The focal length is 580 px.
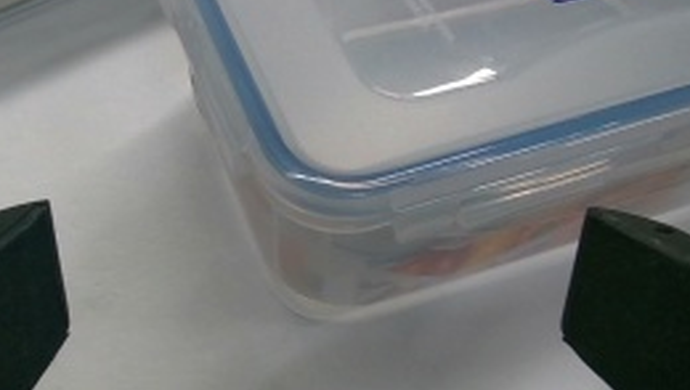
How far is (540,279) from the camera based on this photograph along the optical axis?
0.594ft

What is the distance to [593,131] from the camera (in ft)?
0.41

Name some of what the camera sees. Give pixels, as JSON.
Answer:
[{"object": "big clear container", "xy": [510, 96]}]

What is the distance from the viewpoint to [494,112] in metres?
0.12

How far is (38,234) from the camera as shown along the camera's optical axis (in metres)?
0.08

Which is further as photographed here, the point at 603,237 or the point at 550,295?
the point at 550,295

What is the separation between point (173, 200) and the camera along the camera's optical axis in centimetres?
18.3

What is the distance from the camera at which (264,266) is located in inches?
6.74

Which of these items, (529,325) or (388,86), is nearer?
(388,86)

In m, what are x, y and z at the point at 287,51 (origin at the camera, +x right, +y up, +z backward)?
(-0.013, 0.030, -0.126)

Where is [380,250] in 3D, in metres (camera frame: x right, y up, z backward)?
(0.007, -0.012, -0.128)

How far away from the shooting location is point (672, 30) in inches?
5.76

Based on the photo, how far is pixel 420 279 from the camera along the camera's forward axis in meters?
0.16

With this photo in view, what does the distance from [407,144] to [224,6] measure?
0.176 feet

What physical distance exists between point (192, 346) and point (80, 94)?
0.11m

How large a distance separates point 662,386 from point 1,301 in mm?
95

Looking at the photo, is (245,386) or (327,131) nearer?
(327,131)

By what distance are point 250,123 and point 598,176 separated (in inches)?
3.20
